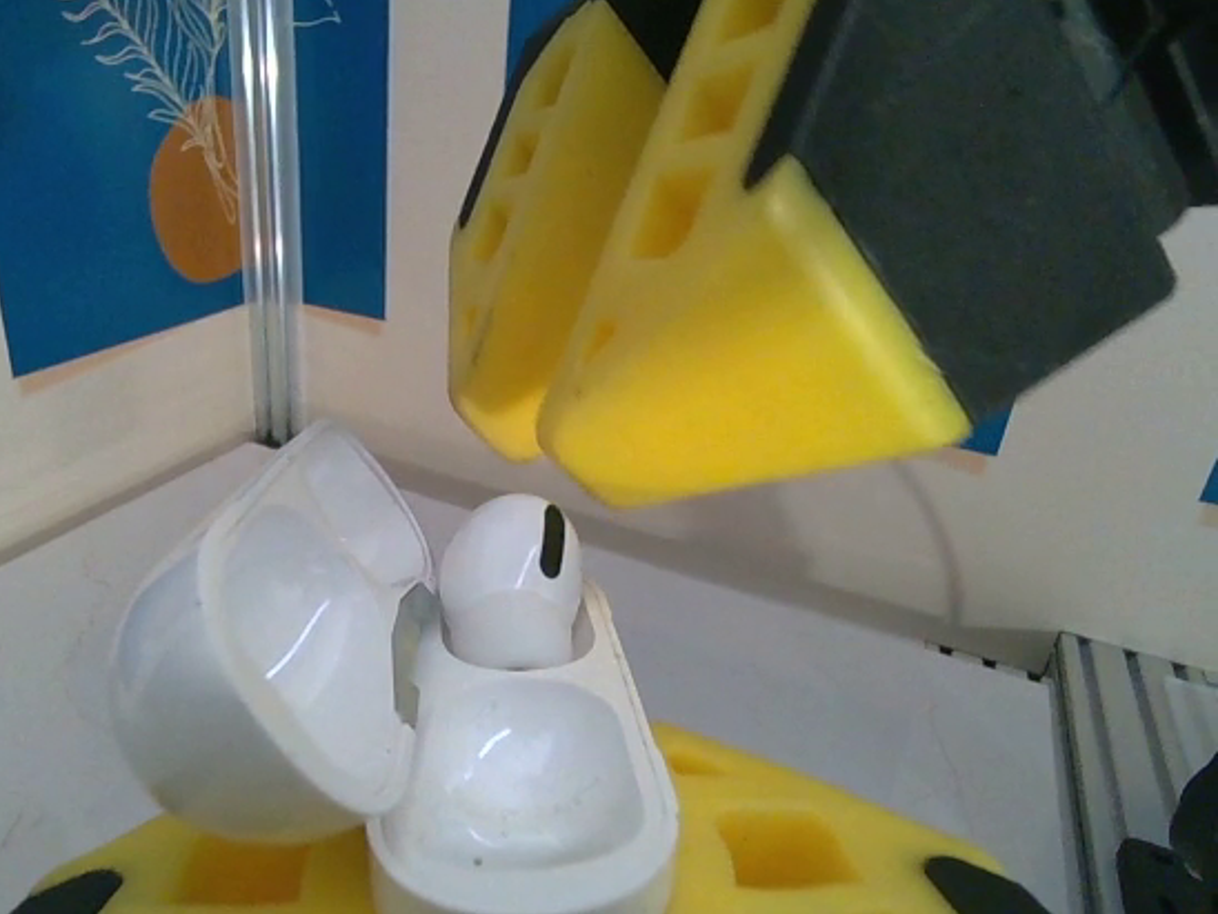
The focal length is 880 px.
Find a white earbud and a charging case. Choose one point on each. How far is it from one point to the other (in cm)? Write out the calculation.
White earbud: at (507, 572), depth: about 7.8 cm
Charging case: at (518, 801), depth: about 5.7 cm
Difference across the image: about 1.2 cm
Depth difference = 7.8 - 5.7 = 2.1 cm
Total distance = sqrt(difference across the image^2 + depth difference^2) = sqrt(1.2^2 + 2.1^2) = 2.4 cm
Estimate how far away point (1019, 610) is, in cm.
65.8
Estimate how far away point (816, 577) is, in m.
0.72
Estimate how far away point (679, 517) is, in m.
0.76
